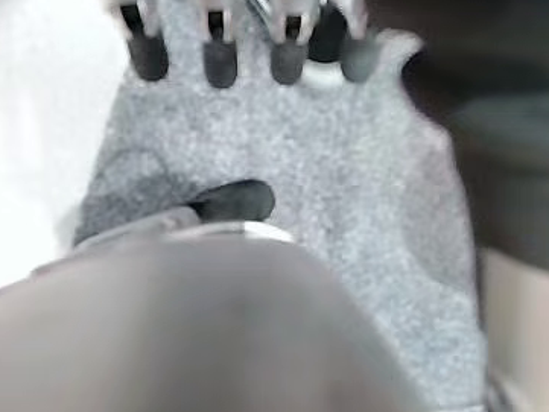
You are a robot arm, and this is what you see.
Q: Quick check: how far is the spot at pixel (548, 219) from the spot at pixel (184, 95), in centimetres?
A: Estimated: 61.7 centimetres.
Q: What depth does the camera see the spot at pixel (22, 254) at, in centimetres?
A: Around 63.1 centimetres.
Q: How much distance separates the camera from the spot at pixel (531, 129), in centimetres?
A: Depth: 6.4 centimetres.
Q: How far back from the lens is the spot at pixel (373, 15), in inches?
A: Depth: 2.9 inches.
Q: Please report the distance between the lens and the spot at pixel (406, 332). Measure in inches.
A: It's roughly 26.1 inches from the lens.
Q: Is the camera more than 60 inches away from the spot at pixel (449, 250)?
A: no
